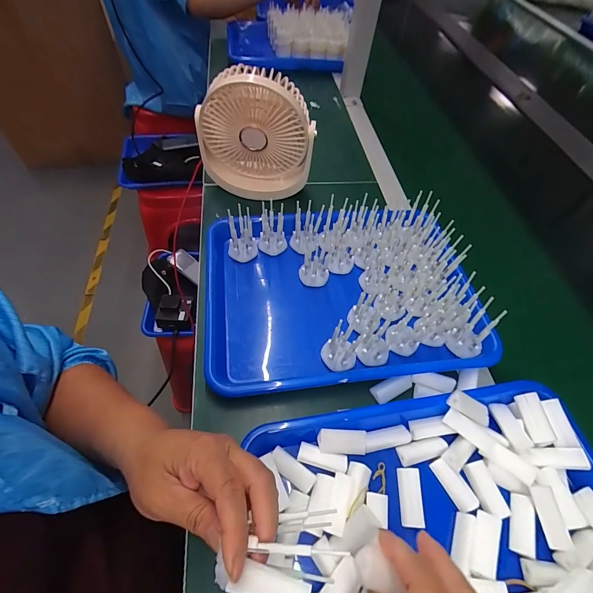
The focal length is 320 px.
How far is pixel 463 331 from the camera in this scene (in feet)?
1.216

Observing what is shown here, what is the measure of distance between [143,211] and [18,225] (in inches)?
34.84

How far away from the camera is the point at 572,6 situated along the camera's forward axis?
4.171ft

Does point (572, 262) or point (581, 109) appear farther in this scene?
point (572, 262)

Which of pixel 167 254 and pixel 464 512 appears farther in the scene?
pixel 167 254

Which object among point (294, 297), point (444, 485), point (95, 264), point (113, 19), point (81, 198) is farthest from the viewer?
point (81, 198)

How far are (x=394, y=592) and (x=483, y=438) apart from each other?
0.174 m

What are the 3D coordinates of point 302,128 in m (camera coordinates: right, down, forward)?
(0.008, -0.223, 0.422)

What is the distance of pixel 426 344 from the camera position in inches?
14.96

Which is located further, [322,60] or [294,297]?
[322,60]

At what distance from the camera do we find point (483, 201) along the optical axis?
1264 mm

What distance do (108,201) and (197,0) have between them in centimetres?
91.1

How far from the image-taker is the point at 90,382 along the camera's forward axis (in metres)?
0.325

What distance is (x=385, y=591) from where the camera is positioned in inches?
7.19

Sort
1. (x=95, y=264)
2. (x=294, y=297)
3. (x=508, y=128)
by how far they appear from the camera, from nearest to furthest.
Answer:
(x=294, y=297), (x=508, y=128), (x=95, y=264)

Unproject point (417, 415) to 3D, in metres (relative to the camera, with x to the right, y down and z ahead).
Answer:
(0.123, 0.121, 0.324)

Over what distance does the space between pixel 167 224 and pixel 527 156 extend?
1238 mm

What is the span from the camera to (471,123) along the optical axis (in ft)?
3.654

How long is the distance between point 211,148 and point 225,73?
0.097 m

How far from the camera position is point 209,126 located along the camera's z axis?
1.388 ft

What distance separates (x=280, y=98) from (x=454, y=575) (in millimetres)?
463

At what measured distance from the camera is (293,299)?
0.414m

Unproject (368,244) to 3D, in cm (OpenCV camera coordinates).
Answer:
(9.9, -7.2, 43.9)
